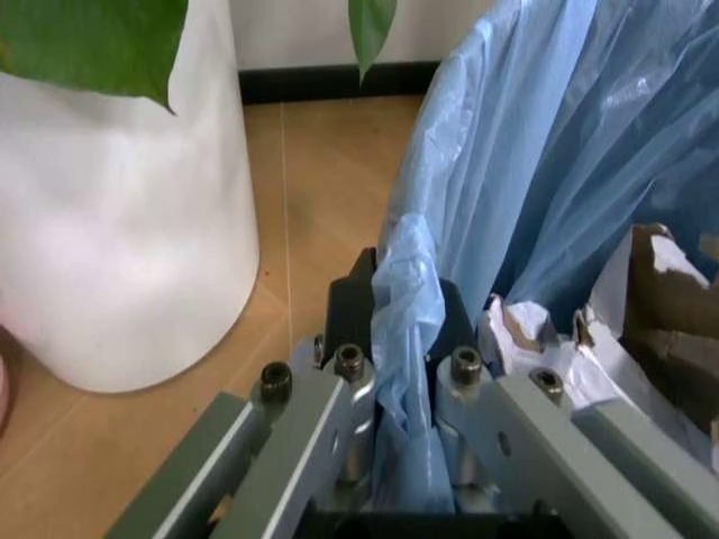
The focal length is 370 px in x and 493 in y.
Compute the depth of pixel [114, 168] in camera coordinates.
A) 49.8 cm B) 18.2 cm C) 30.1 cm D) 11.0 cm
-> C
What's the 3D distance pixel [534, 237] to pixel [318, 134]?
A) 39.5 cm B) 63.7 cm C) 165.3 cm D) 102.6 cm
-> B
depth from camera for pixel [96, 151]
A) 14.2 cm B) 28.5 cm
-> B
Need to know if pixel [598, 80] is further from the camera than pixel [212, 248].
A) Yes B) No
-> B
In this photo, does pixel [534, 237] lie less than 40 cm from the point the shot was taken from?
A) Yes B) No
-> A
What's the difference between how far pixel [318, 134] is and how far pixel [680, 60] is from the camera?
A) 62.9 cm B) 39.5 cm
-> A
